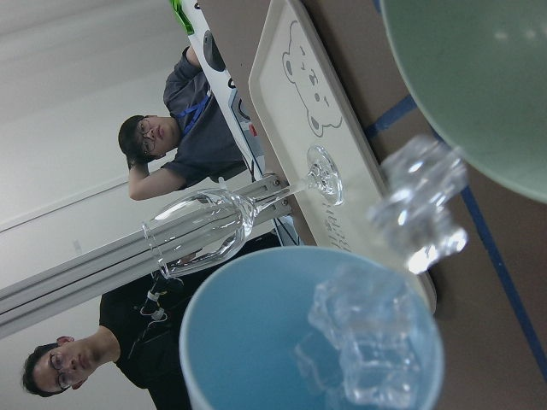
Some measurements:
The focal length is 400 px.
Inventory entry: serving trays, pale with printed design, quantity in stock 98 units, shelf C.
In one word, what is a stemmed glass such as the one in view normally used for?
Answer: Drinking
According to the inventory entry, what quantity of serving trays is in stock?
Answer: 98 units
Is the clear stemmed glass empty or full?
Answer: The clear stemmed glass is empty.
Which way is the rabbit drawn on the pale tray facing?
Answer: The drawing shows a bear, not a rabbit.
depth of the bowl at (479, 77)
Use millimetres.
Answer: 156 mm
